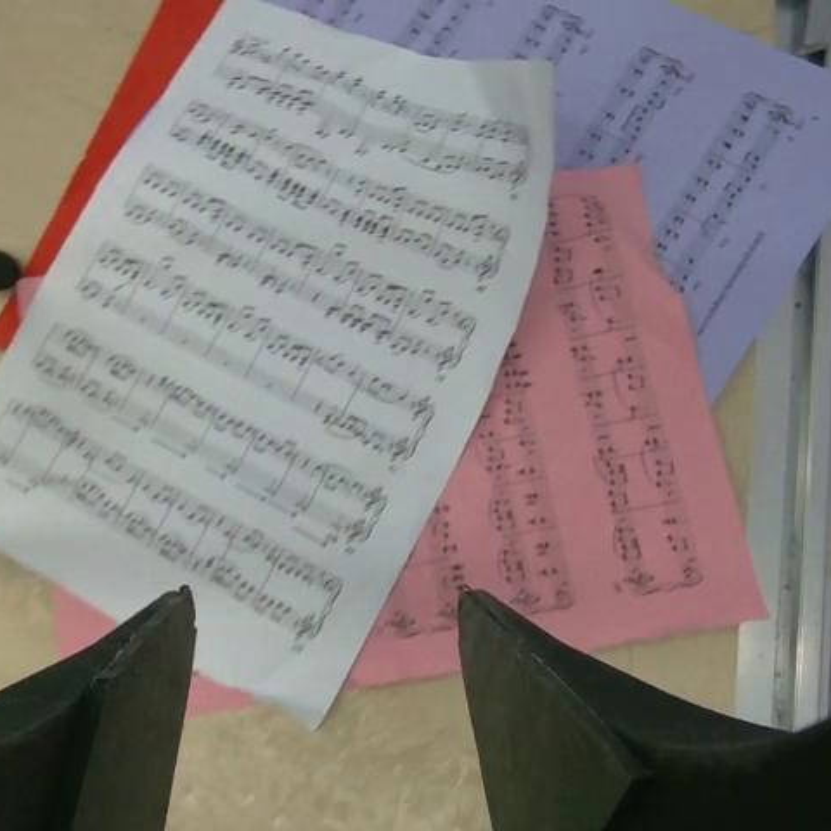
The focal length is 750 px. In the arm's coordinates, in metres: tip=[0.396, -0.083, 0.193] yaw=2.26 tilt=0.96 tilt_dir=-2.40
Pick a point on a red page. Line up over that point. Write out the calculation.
Red page: pixel (158, 61)
Going straight down, the gripper lands at: (359, 602)
Error right in the image ≈ -0.095 m
Error up in the image ≈ 0.265 m
Image right, in the arm's axes = (cos(yaw), sin(yaw)) = (cos(2.26), sin(2.26)) = (-0.636, 0.772)
Image up, in the arm's axes = (-sin(yaw), cos(yaw)) = (-0.772, -0.636)
Move = error right × image right + error up × image up = -0.095 × (-0.636, 0.772) + 0.265 × (-0.772, -0.636) = (-0.144, -0.242) m
New position = tip + move = (0.396, -0.083) + (-0.144, -0.242) = (0.252, -0.325) m
Length of the move = √((-0.144)² + (-0.242)²) = 0.282 m
Lined up already (within 0.02 m)? 0.282 ≥ 0.02, so no
